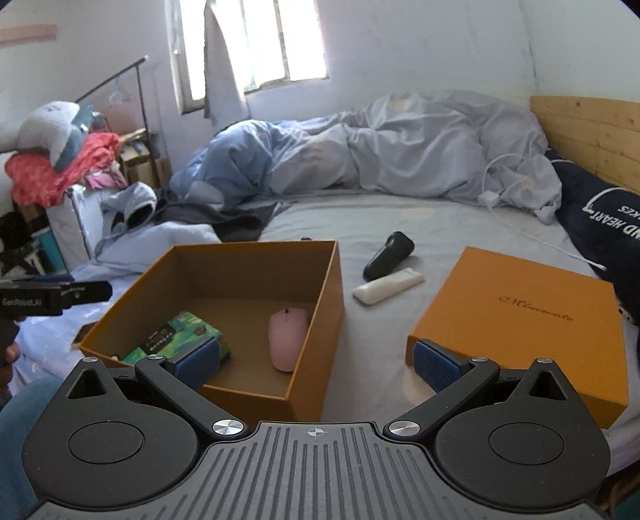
(1) What's the z-distance of point <412, 48> from the camera (mm)?
Solution: 1017
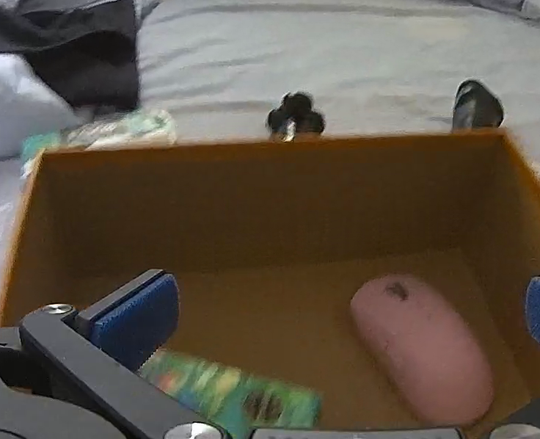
(2) What's the z-distance of point <424, 12> from the camera (mm)?
Solution: 699
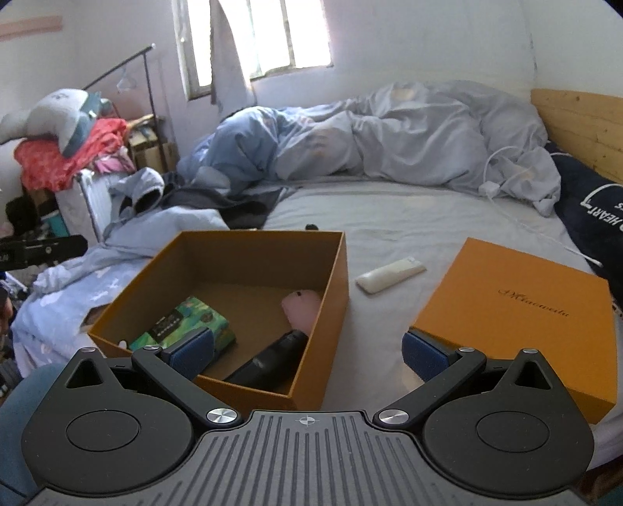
(3) What's the z-distance of point <256, 277> from the camera (mm)?
Solution: 444
